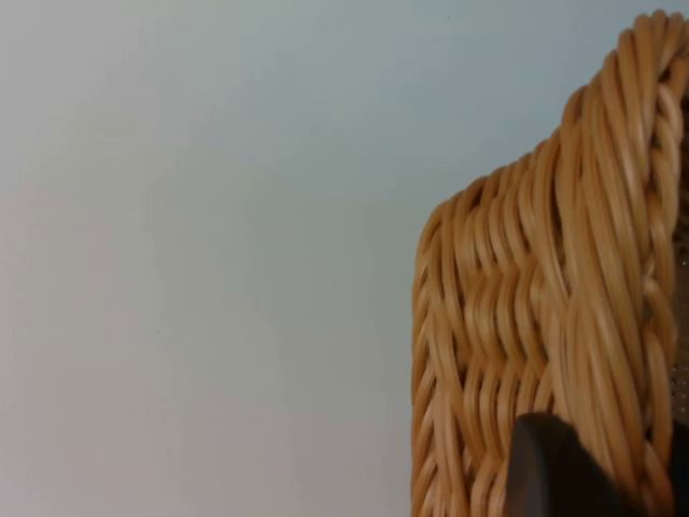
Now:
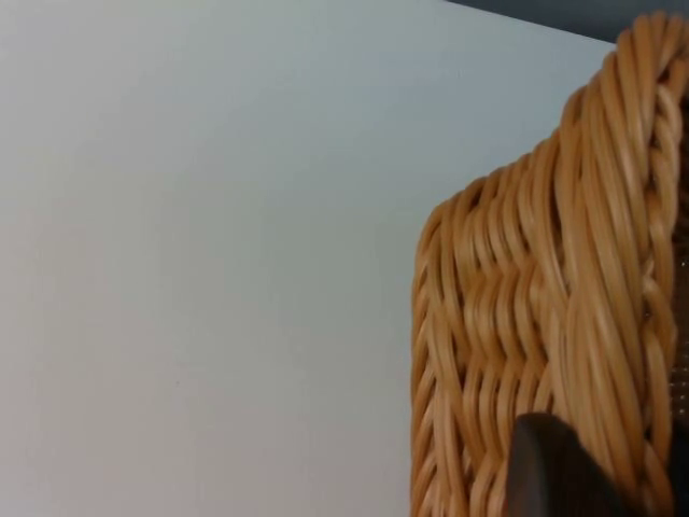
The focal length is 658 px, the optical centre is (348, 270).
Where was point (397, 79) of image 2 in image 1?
[385, 21]
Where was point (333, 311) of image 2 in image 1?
[319, 262]
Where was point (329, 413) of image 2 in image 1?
[316, 364]
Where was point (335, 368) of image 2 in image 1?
[321, 320]
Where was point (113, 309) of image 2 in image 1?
[91, 258]
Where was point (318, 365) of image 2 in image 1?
[304, 316]
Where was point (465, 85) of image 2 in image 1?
[456, 29]
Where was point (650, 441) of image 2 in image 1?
on the gripper
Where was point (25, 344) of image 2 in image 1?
out of view
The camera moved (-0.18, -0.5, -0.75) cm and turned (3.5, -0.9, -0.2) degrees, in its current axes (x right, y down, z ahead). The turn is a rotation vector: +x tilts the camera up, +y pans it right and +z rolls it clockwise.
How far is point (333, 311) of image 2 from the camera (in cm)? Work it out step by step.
In image 1: (319, 262)
Lens distortion: small
Corrected for the turn = (319, 262) rotated by (-3.5, 0.9, 0.2) degrees = (329, 302)
Parallax in y = 302 - 311 = -9 px, too small to triangulate
Depth: about 33.8 cm
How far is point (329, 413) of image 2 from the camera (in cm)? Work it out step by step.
In image 1: (316, 364)
Lens distortion: small
Corrected for the turn = (316, 364) rotated by (-3.5, 0.9, 0.2) degrees = (326, 405)
Parallax in y = 405 - 413 = -8 px, too small to triangulate
Depth: about 32.3 cm
